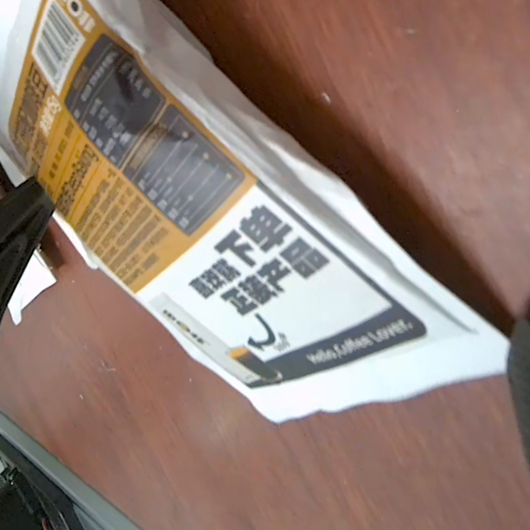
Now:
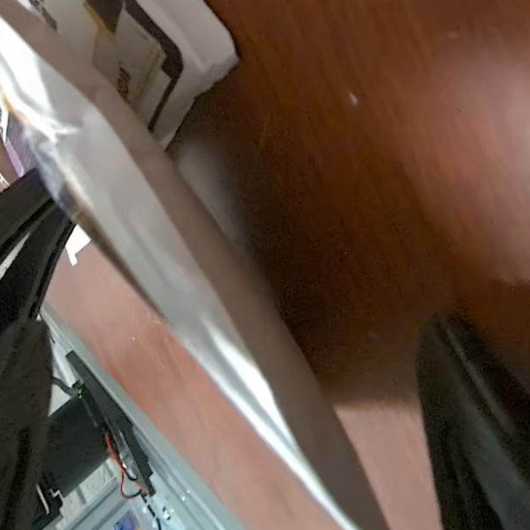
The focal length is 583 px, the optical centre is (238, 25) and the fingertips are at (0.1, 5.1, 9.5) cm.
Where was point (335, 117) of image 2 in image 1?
[310, 114]
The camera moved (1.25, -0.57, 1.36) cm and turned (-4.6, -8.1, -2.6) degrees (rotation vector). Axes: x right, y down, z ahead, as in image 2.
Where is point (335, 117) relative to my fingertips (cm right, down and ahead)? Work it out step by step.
In image 1: (310, 114)
Lens distortion: small
Without the rotation = (310, 114) rotated by (4.6, 8.1, 2.6) degrees = (391, 73)
Parallax in x = 391 - 335 = 56 px
Pixels from centre = 391 - 238 = 153 px
Depth = (focal length × move right - pixels from centre × move ahead) / parallax = (583 × 1.25 - 153 × 1.36) / 56 = (728.75 - 208.08) / 56 = 520.67 / 56 = 9.3 cm
Right of the camera = (x - centre x) × depth / focal length = (335 - 238) × 9.3 / 583 = 1.5 cm
Down from the camera = (y - centre y) × depth / focal length = (117 - 25) × 9.3 / 583 = 1.5 cm
Offset = (right, down, depth) - fingertips = (1.5, 1.5, 9.3) - (0.1, 5.1, 9.5) = (1.4, -3.6, -0.2) cm
Between the fingers? no
